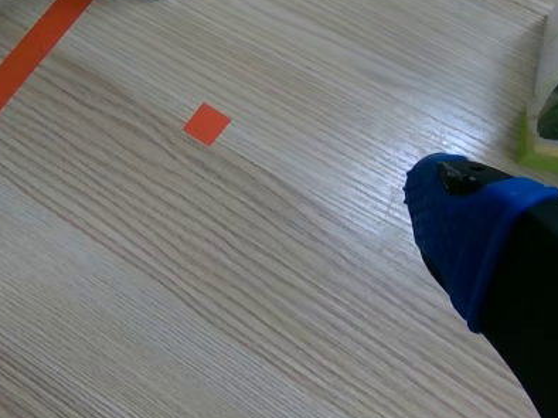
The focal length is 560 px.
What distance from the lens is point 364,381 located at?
0.919ft

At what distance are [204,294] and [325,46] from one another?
159 millimetres

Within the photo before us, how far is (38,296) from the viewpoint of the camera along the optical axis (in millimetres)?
283

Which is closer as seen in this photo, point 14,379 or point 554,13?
point 14,379

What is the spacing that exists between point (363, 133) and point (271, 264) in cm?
8.9

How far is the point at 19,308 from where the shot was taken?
281 mm

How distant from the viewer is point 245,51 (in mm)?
321

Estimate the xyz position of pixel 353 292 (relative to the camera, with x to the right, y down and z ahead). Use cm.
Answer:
(3.7, 4.2, 29.0)

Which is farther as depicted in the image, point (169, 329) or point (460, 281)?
point (169, 329)

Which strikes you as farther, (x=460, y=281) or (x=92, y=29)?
(x=92, y=29)

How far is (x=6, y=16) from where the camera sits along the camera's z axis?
0.32 m

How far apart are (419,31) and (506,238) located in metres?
0.27

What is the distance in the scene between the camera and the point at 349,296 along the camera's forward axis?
0.950 ft

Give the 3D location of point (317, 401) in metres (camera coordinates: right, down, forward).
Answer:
(0.018, 0.092, 0.277)

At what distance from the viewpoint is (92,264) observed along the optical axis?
288 mm

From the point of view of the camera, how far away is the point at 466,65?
0.32 meters

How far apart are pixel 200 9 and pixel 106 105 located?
0.272 feet

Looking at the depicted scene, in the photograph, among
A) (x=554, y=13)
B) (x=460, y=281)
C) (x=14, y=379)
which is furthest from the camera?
(x=554, y=13)

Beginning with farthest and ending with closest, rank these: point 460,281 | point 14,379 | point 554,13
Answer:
1. point 554,13
2. point 14,379
3. point 460,281

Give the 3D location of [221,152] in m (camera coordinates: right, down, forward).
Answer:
(-0.032, -0.032, 0.305)

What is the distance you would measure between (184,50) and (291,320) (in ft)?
0.54

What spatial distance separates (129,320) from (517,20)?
0.922ft

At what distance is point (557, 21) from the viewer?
30.8cm
